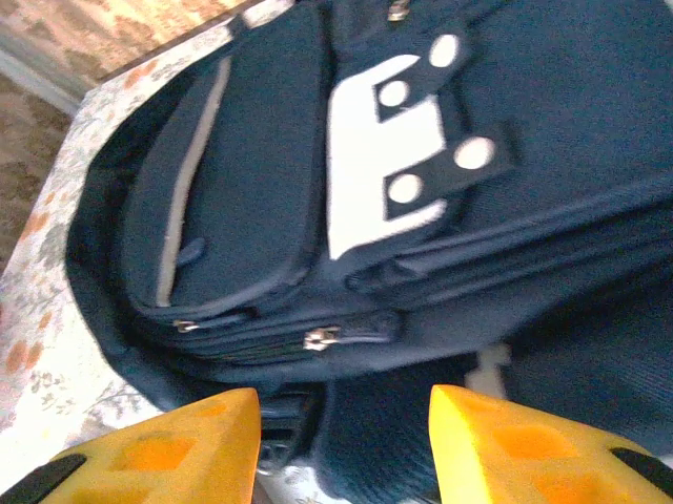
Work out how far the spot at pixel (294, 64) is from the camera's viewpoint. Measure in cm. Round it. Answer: 27 centimeters
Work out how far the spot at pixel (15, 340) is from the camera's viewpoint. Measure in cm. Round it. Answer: 48 centimeters
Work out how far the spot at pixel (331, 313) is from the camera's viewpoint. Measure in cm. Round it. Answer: 19 centimeters
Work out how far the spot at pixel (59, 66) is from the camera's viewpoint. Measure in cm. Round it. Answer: 67 centimeters
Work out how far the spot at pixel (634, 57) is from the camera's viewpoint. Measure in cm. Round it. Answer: 15 centimeters
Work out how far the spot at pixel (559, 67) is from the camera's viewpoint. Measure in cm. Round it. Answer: 17 centimeters
